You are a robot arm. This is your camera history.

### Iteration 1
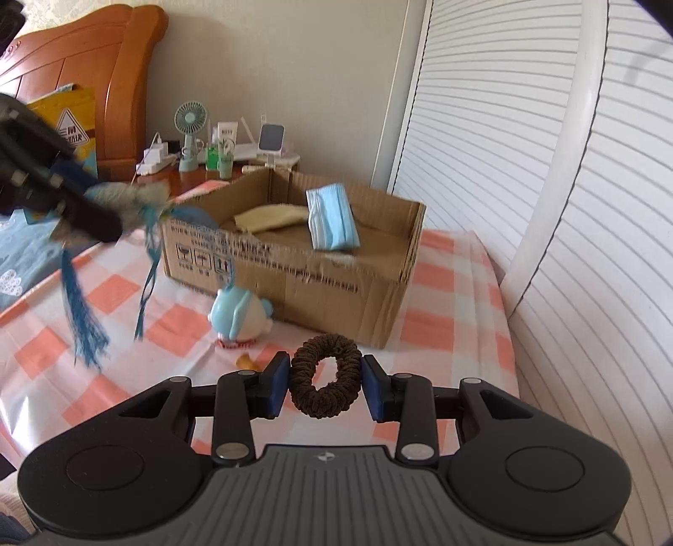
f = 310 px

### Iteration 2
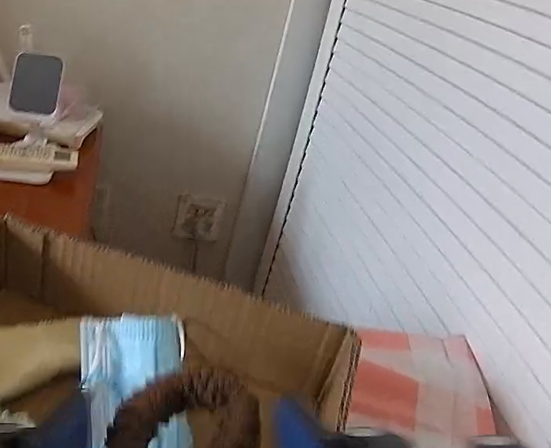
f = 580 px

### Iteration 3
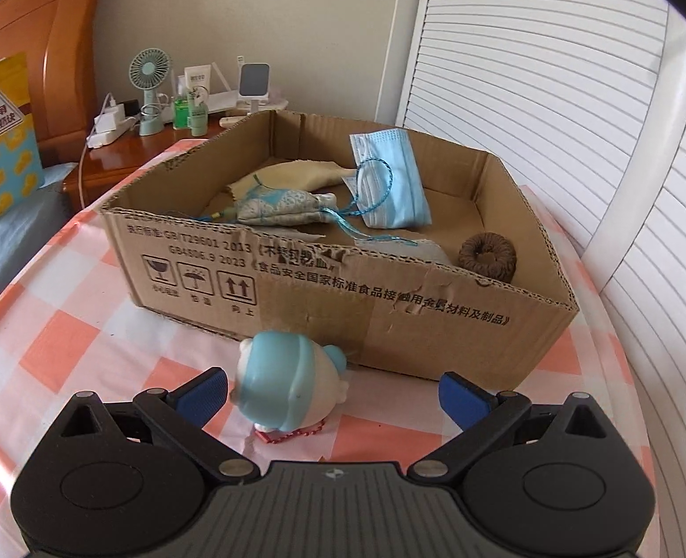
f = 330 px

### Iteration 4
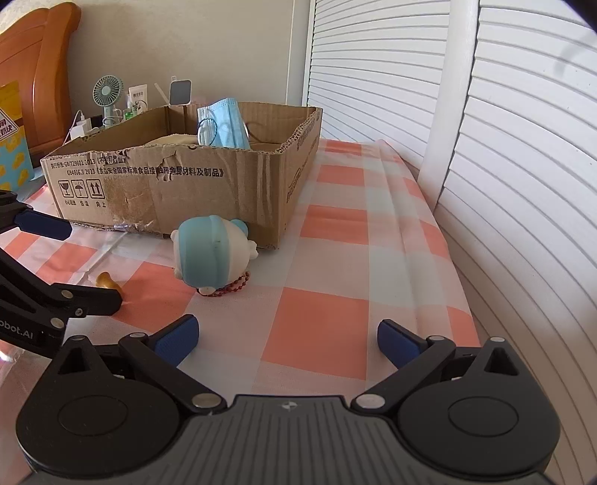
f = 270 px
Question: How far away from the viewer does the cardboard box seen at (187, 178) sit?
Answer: 6.9 inches

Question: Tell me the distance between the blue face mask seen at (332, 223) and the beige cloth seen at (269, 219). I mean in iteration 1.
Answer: 3.5 inches

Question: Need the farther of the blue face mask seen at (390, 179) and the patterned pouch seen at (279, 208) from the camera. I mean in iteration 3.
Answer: the blue face mask

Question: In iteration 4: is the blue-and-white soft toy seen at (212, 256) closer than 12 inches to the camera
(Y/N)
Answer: Y

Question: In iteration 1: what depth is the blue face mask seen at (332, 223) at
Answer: 15.0 inches

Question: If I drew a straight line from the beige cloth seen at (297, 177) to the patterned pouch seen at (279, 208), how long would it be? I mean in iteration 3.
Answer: 3.1 inches

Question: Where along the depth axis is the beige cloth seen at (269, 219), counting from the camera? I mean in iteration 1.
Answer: 16.2 inches

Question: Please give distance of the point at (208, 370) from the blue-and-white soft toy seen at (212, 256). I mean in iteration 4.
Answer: 2.5 inches

